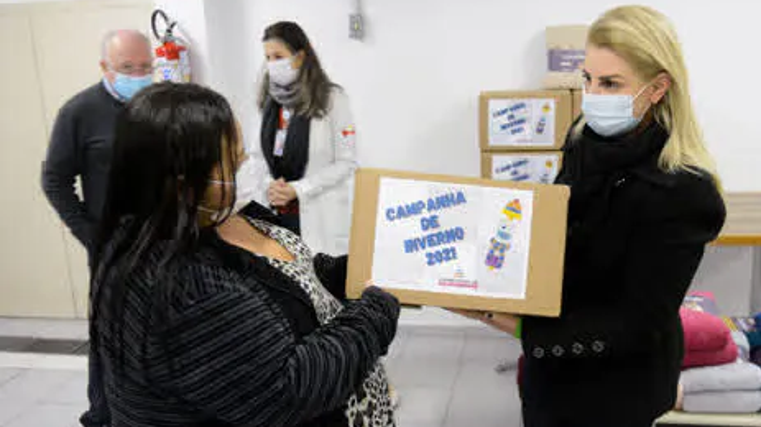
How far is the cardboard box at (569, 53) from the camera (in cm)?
294.3
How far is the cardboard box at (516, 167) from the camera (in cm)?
290.6
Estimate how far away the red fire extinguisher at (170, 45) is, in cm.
311.3
